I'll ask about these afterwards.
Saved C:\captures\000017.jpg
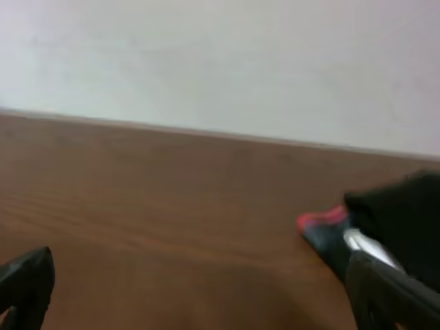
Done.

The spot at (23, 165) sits 45 centimeters from the camera.
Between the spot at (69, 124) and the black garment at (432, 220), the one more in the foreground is the black garment at (432, 220).
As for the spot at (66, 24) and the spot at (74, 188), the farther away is the spot at (66, 24).
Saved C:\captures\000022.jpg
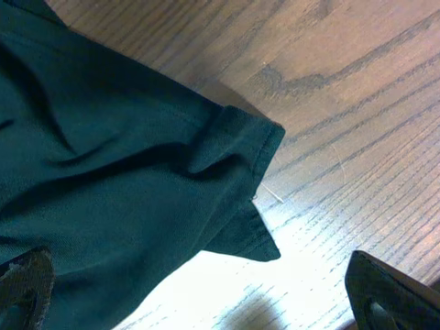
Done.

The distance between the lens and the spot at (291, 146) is 20 centimeters.
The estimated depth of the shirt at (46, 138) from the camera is 18 centimeters.
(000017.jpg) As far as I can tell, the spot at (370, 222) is 35 centimeters from the camera.
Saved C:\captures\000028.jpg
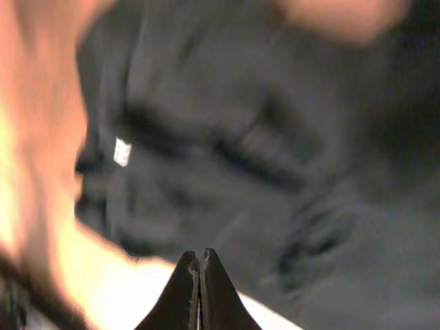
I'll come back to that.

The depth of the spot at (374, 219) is 18 centimeters.
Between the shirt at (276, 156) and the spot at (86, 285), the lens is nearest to the shirt at (276, 156).
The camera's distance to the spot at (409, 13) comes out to 17 centimeters.
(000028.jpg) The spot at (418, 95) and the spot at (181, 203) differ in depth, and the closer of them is the spot at (418, 95).
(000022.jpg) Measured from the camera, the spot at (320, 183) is 21 centimeters away.
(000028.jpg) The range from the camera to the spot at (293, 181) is 20 centimeters.
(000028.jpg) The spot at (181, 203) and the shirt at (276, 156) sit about 8 centimeters from each other.
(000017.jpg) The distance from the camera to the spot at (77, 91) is 60 centimeters.
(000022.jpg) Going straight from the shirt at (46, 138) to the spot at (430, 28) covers 26 centimeters.
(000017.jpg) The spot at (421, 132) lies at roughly 60 centimeters from the camera.
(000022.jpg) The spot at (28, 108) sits 18 centimeters from the camera.
